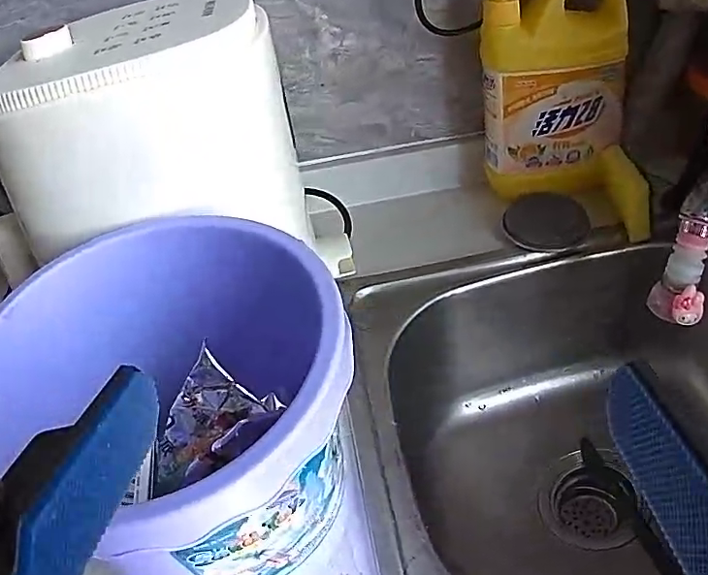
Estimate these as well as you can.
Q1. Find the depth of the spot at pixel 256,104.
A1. 339 millimetres.

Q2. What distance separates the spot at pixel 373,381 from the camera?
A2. 435 millimetres.

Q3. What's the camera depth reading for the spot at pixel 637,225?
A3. 497 millimetres.

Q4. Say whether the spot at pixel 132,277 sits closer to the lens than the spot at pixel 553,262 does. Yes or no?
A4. Yes.

